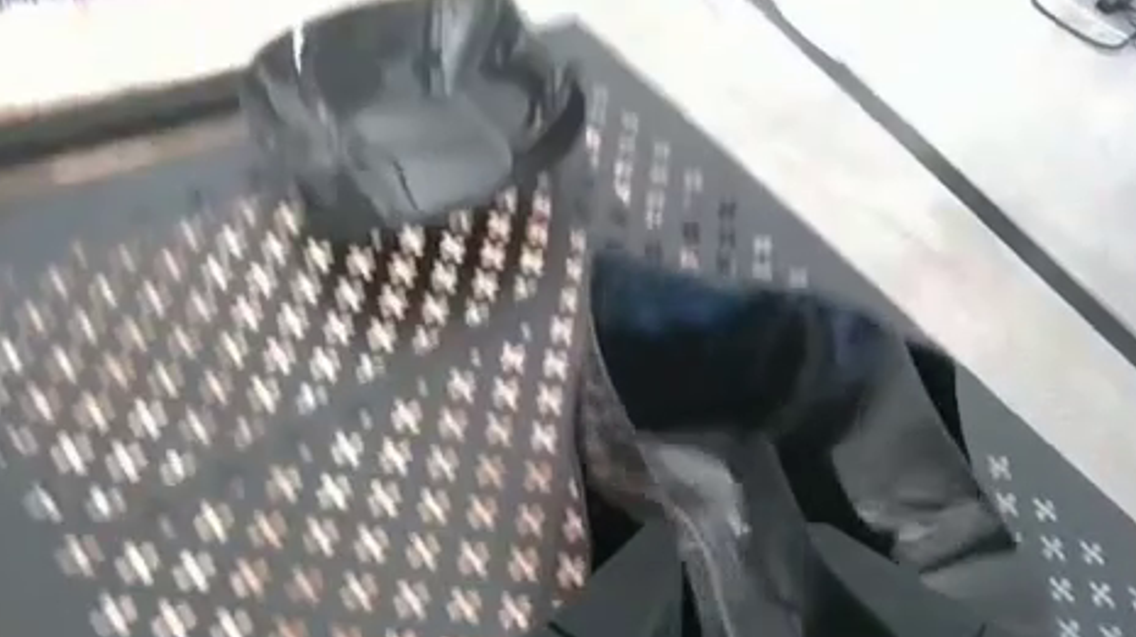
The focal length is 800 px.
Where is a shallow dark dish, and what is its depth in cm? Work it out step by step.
Location: (411, 103)
Endpoints: (270, 153), (550, 59)
Size in the image = √((550 − 270)² + (153 − 59)²) = 295 px
True size ≈ 8.5 cm
Distance from the camera = focal length × true size / size in the image = 800 × 8.5 / 295 = 23.1 cm
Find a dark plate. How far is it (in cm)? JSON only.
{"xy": [726, 438], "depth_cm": 19.7}
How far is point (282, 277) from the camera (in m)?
0.214
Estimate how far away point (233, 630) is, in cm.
16.6
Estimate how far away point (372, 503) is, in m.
0.188
